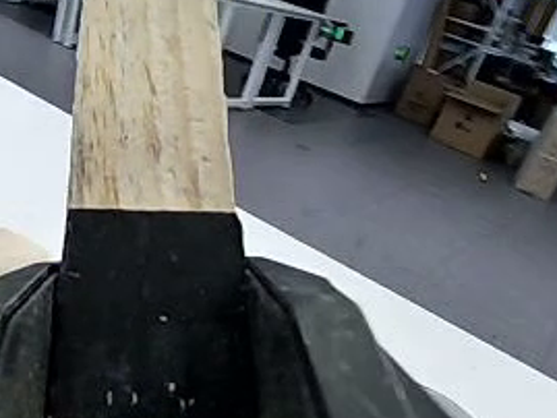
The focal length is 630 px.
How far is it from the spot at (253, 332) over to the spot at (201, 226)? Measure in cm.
around 1.9 cm
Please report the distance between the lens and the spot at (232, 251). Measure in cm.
around 9.6 cm
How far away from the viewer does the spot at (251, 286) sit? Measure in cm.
around 9.0 cm
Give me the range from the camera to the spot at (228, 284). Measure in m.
around 0.093 m
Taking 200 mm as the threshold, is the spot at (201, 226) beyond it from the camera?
no
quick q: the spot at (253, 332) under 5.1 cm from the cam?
no
